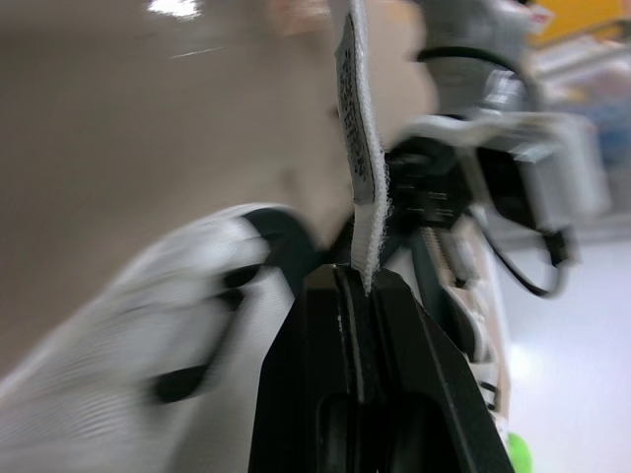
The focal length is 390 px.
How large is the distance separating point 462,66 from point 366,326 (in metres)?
0.250

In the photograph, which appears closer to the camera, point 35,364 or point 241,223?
point 35,364

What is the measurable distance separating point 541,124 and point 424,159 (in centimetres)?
5.9

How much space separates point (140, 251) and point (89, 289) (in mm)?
23

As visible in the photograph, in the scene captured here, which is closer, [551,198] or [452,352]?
[452,352]

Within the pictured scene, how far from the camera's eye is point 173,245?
0.478 ft

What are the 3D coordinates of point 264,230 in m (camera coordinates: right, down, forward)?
(-0.027, -0.005, 0.204)

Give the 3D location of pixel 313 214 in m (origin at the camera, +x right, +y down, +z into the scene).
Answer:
(-0.002, -0.016, 0.252)

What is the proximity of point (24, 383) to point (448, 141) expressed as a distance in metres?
0.200

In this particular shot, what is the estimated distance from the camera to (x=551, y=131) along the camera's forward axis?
16.2 centimetres

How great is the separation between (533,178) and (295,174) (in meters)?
0.132

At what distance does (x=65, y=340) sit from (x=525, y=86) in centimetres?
28.0

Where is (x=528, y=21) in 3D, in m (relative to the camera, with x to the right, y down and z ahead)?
(0.141, -0.144, 0.250)

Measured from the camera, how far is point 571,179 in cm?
16.6

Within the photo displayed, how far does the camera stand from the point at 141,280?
0.431 ft

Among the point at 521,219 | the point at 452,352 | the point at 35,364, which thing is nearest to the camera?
the point at 452,352

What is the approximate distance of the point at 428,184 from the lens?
210 millimetres

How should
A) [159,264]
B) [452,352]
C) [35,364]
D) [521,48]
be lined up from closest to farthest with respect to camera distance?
[452,352]
[35,364]
[159,264]
[521,48]

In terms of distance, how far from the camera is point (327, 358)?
2.41 inches

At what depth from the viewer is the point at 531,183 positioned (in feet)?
0.541

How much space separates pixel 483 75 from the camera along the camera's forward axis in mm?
253

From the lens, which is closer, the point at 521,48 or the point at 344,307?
the point at 344,307

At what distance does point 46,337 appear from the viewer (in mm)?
103
